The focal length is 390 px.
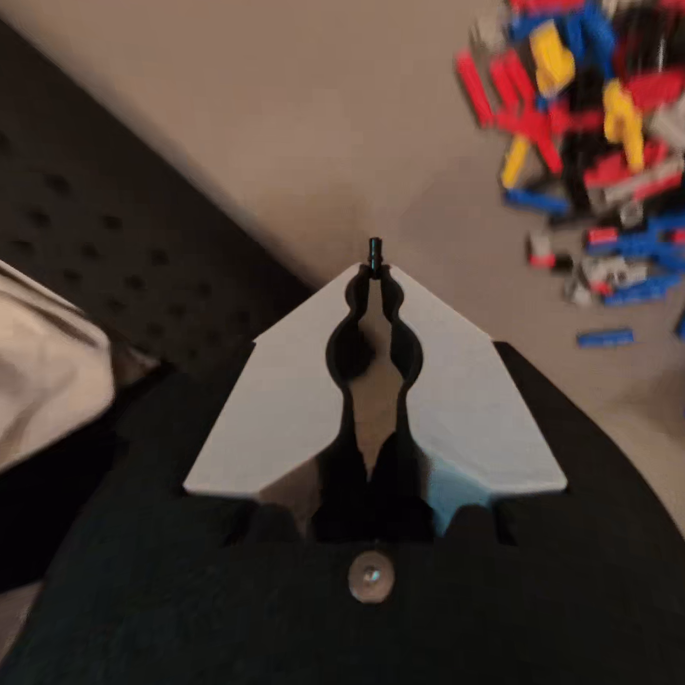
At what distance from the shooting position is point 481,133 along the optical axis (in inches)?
5.01

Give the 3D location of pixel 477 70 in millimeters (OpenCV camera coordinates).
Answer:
(44, -89, 114)

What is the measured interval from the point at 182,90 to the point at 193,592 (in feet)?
0.504

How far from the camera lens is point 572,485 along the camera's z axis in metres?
0.063

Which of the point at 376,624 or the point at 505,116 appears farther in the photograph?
the point at 505,116

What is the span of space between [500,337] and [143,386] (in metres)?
0.305

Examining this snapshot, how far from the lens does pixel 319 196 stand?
15.8 centimetres

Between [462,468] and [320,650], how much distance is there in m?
0.033

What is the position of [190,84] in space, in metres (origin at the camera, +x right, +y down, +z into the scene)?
(-0.053, -0.093, 0.136)

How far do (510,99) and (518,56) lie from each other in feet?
0.039

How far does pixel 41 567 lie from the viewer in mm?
466

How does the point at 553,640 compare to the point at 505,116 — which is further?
the point at 505,116

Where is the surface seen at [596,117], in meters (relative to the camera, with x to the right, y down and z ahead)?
(0.083, -0.073, 0.111)

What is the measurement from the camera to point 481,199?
14.5cm

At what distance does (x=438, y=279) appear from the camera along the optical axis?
0.580 ft

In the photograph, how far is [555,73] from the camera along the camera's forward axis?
0.330 feet

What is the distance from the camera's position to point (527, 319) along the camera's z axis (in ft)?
0.604

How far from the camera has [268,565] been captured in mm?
55

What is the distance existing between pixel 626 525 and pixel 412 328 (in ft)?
0.187

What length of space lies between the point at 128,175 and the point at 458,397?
0.147 meters
